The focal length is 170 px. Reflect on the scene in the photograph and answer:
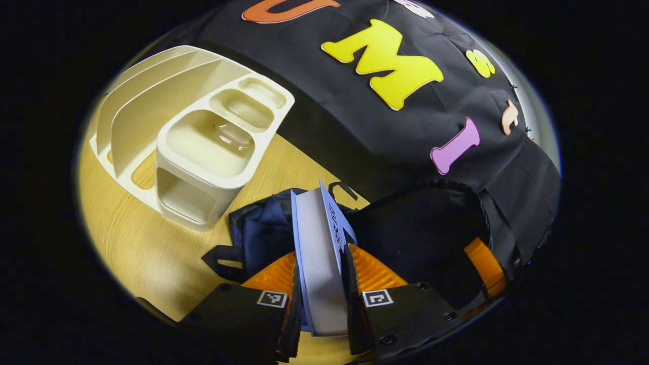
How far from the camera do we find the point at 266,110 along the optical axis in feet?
0.623

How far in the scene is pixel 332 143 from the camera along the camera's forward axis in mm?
527

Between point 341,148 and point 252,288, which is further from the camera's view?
point 341,148

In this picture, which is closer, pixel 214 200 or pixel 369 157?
pixel 214 200

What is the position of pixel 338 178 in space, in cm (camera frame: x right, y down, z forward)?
(6.1, -2.9, 64.9)

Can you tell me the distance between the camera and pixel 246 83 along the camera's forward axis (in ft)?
0.617

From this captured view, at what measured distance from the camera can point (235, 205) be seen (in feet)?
0.823

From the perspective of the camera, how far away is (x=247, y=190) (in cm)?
29.4

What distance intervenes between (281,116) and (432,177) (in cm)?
65.5

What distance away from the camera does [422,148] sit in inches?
20.02

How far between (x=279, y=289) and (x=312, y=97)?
50.5 centimetres

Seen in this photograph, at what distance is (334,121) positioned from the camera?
0.471m

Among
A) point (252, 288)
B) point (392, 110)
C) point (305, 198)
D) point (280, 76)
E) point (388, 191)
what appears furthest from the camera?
point (388, 191)

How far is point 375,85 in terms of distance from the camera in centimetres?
39.0

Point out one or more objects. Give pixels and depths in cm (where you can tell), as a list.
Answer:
- pale blue book (314, 223): 13.6 cm
- navy schoolbag (261, 230): 22.2 cm
- cream bookshelf (203, 136)
- wooden table (147, 243)

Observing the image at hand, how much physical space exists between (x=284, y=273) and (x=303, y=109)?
48.3cm

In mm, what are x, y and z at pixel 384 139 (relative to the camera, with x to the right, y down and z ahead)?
(206, -175, 505)

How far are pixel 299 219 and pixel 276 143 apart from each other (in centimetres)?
39.5
